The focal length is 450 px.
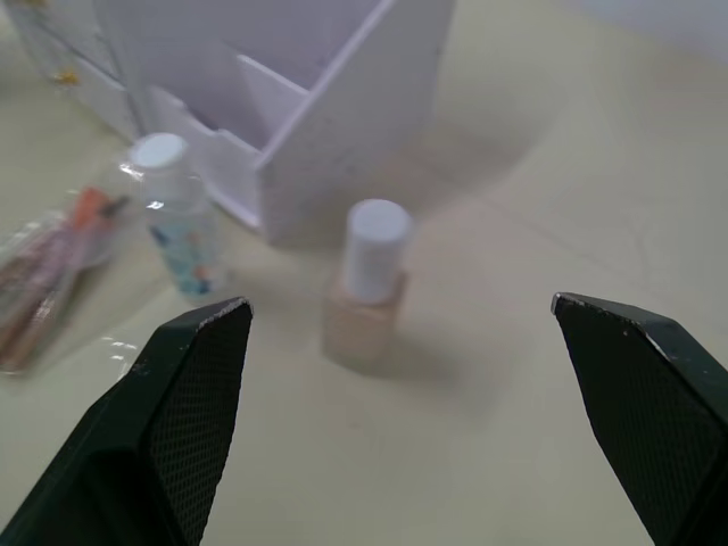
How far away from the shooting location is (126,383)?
0.062 m

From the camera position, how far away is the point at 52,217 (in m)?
0.286

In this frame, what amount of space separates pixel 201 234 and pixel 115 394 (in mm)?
171

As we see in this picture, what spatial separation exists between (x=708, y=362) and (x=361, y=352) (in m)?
0.181

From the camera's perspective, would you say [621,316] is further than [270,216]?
No

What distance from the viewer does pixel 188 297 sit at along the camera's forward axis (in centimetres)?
25.7

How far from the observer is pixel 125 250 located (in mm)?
277

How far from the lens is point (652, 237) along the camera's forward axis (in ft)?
1.112

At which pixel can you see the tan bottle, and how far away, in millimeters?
(370,290), 193 millimeters

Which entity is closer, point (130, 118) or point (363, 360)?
point (363, 360)

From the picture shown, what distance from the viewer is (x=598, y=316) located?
8.4cm

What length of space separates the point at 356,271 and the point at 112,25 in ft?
0.669

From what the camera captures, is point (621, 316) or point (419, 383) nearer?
point (621, 316)

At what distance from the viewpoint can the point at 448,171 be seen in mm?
358

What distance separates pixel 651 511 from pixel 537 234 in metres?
0.278

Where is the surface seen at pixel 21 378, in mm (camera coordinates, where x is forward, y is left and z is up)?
(225, 175, -56)

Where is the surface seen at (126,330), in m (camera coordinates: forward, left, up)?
(0.247, 0.132, -0.034)

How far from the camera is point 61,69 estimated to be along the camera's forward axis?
0.326m
